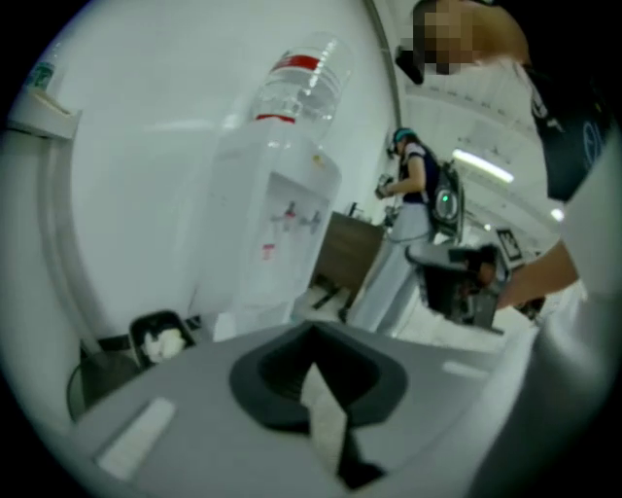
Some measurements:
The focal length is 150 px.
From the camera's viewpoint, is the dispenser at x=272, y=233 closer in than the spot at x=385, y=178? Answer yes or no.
yes
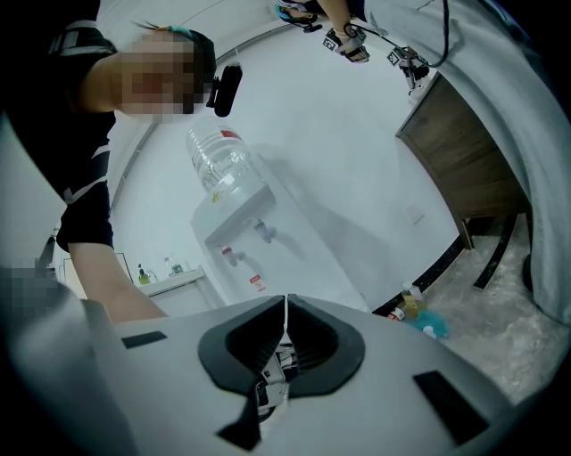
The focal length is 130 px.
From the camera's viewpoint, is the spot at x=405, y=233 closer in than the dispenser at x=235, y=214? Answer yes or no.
no
